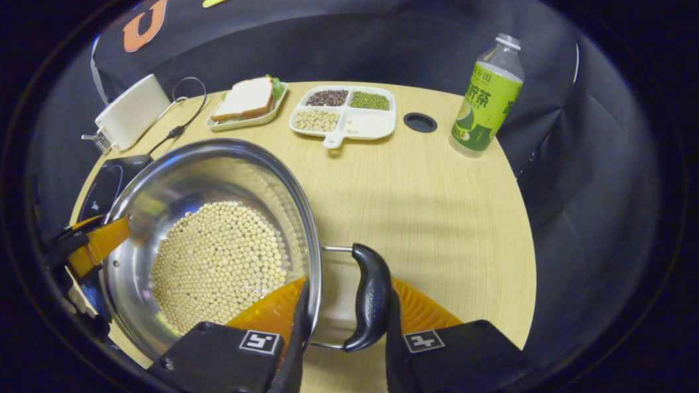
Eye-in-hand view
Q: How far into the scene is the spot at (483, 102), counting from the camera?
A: Somewhere near 193 mm.
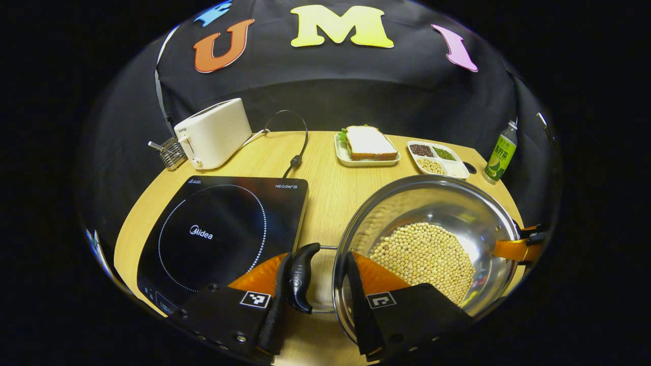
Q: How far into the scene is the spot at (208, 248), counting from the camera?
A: Somewhere near 144 mm.
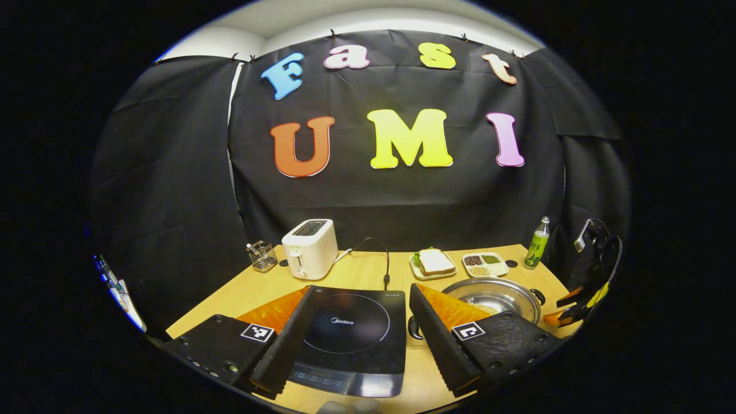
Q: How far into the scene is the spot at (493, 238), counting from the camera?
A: Somewhere near 694 mm.
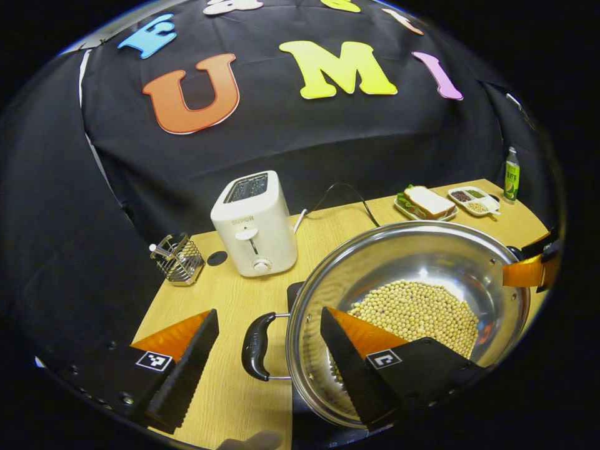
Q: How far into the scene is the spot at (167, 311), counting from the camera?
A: Somewhere near 274 mm.
